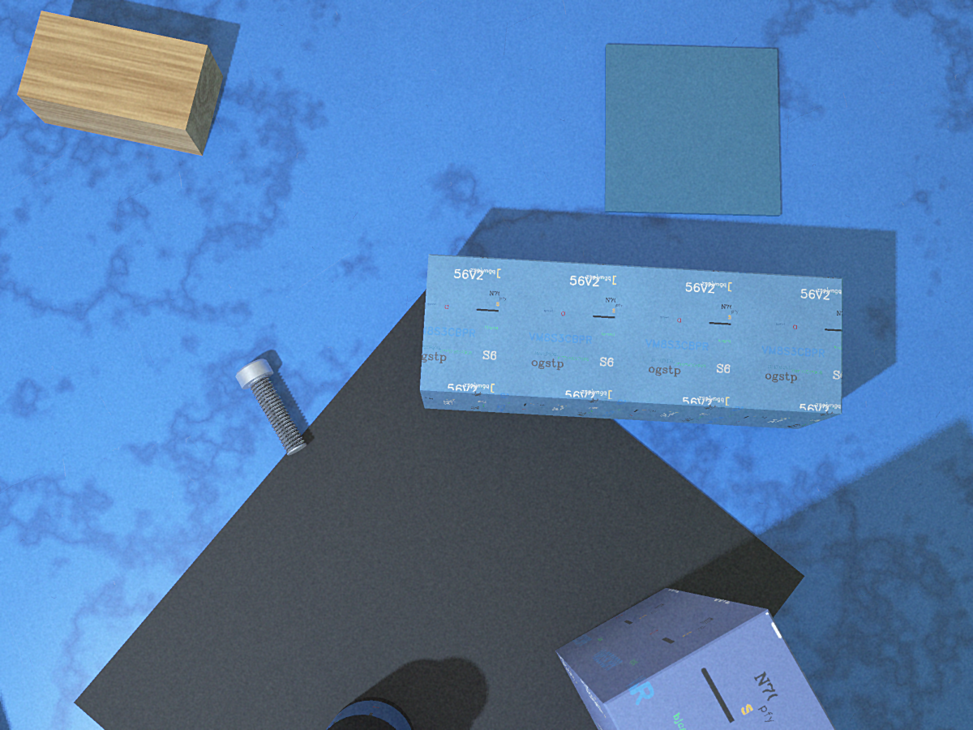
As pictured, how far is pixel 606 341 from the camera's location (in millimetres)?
556

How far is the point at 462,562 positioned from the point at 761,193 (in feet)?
0.864

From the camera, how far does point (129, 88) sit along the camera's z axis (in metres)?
0.608

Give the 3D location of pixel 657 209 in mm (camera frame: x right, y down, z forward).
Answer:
(96, -87, 643)

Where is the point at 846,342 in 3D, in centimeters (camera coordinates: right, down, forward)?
(19.9, -1.2, 63.7)

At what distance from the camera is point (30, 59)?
1.998ft

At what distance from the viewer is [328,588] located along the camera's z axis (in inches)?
23.96

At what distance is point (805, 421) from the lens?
1.935 feet

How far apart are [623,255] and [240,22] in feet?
0.839

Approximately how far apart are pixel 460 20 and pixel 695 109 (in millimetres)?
143

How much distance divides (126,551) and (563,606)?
0.766 ft

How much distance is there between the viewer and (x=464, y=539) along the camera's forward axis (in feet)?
2.015

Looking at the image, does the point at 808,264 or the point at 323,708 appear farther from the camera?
the point at 808,264

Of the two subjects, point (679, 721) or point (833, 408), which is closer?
point (679, 721)

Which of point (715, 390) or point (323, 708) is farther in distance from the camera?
point (323, 708)

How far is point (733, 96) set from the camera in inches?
25.76

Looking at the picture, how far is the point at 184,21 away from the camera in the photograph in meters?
0.657
